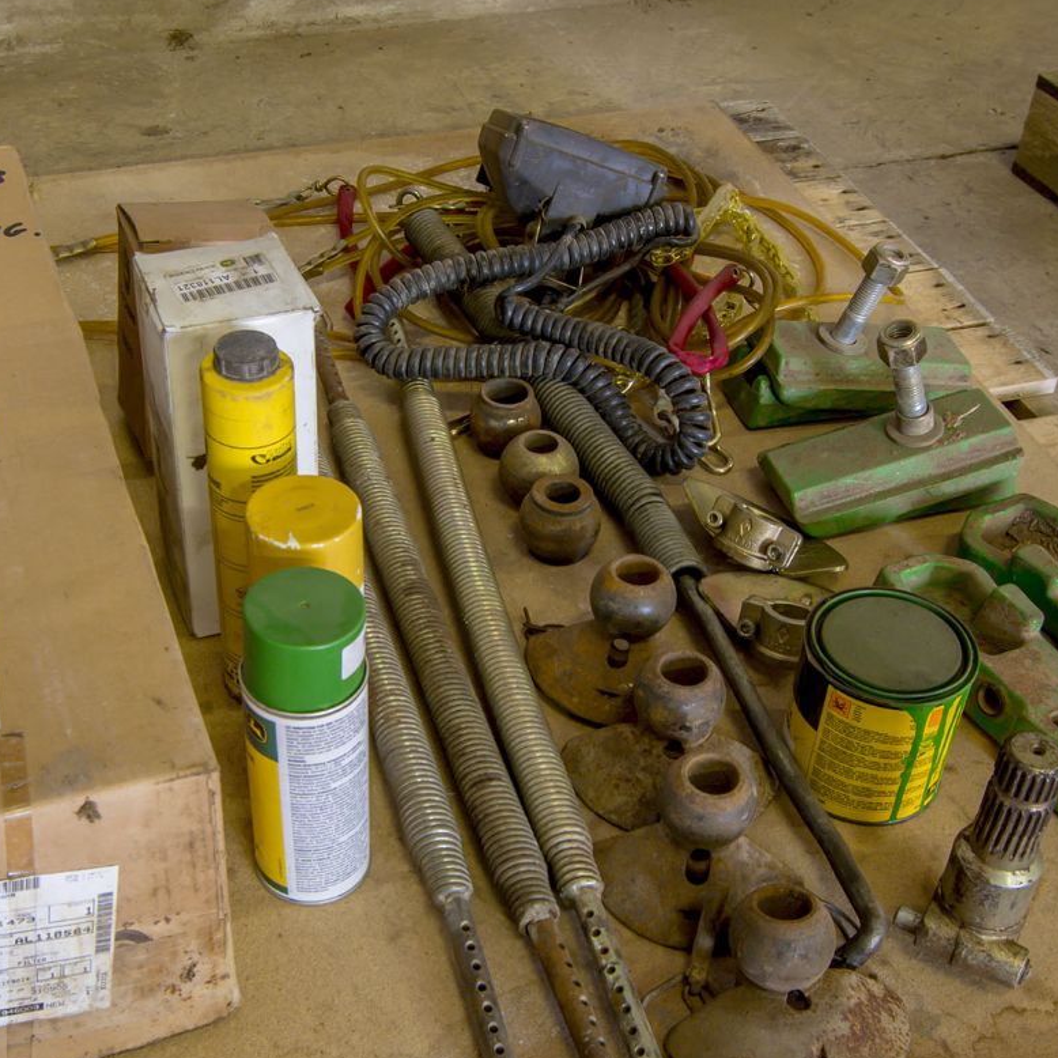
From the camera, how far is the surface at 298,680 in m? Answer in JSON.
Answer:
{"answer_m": 1.06}
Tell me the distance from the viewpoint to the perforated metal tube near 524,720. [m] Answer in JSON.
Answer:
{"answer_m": 1.31}
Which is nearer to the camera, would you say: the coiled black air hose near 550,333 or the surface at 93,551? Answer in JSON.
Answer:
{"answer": "surface at 93,551"}
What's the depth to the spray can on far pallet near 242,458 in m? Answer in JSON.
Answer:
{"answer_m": 1.24}
